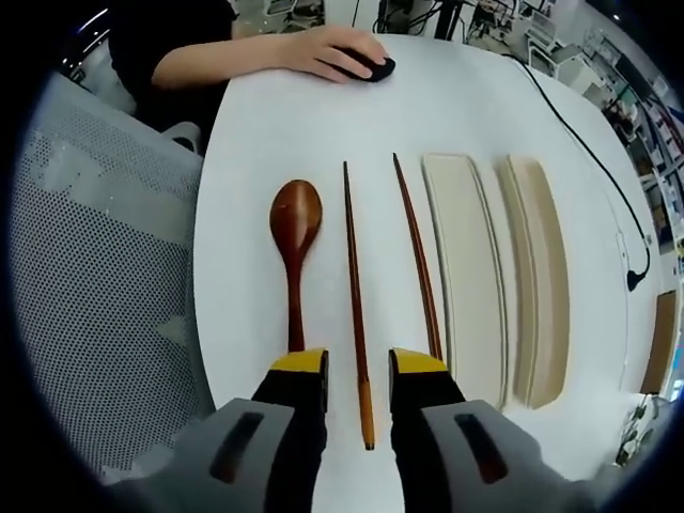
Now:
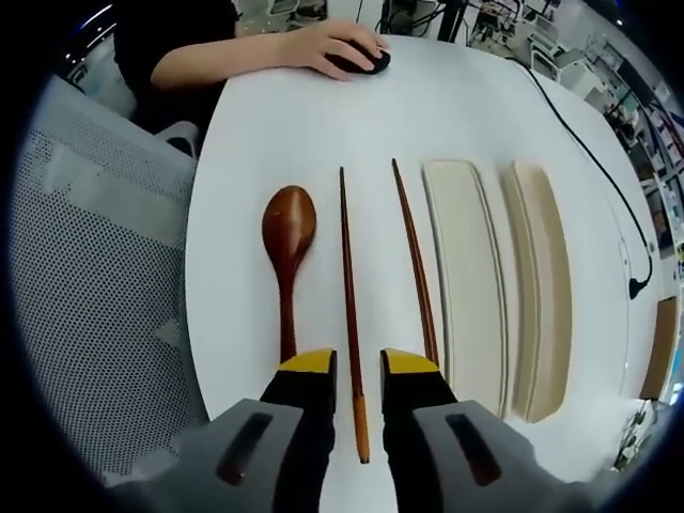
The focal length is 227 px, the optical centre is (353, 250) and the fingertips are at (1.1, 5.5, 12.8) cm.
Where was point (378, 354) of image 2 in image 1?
[387, 352]
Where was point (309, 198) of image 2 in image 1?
[314, 190]
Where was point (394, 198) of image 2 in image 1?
[396, 189]
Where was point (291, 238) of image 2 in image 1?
[297, 230]
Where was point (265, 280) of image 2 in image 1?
[273, 271]
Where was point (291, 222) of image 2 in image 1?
[297, 214]
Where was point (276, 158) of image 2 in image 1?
[280, 155]
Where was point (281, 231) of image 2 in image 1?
[288, 223]
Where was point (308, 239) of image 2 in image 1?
[314, 230]
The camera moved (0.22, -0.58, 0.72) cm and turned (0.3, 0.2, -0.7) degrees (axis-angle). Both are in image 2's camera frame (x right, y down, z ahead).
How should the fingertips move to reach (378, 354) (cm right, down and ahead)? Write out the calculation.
In image 1: (387, 352)
Lens distortion: too large to triangulate
Depth ≈ 13.9 cm
Right of the camera ≈ 1.7 cm
Down from the camera ≈ 6.9 cm
Offset = (right, down, depth) − fingertips = (1.7, 6.9, 13.9) − (1.1, 5.5, 12.8) = (0.6, 1.4, 1.1) cm
Between the fingers? maybe
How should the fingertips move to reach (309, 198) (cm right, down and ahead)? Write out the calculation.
In image 1: (314, 190)
Lens distortion: small
With the camera's turn undone = (314, 190) rotated by (-0.3, -0.2, 0.7) degrees = (314, 191)
Parallax in y = 191 − 198 = -7 px, too small to triangulate
Depth ≈ 16.1 cm
Right of the camera = (x − centre x) × depth ÷ focal length = (309 − 353) × 16.1 ÷ 227 = -3.1 cm
Down from the camera = (y − centre y) × depth ÷ focal length = (198 − 250) × 16.1 ÷ 227 = -3.7 cm
Offset = (right, down, depth) − fingertips = (-3.1, -3.7, 16.1) − (1.1, 5.5, 12.8) = (-4.2, -9.2, 3.3) cm
Between the fingers? no
